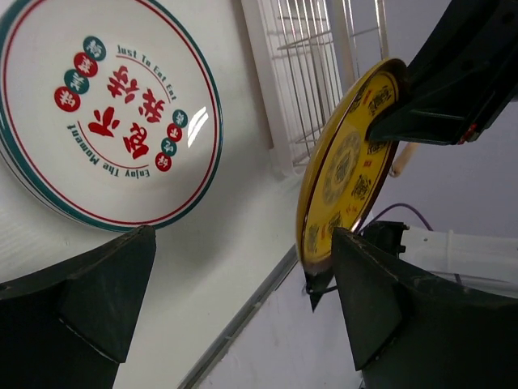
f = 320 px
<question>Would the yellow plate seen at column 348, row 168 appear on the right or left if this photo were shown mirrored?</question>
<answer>Left</answer>
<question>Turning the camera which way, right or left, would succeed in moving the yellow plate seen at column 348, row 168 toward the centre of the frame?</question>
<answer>Right</answer>
